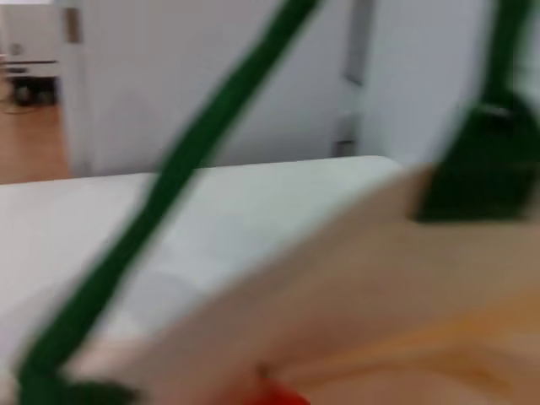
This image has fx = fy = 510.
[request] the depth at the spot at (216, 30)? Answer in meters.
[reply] 0.704
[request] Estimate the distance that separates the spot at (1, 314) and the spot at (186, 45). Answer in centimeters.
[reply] 42.3
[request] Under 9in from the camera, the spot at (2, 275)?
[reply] No.
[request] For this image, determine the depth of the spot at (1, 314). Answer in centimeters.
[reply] 43.7
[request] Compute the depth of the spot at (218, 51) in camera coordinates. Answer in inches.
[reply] 28.2
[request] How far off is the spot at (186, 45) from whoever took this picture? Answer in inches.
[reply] 27.6
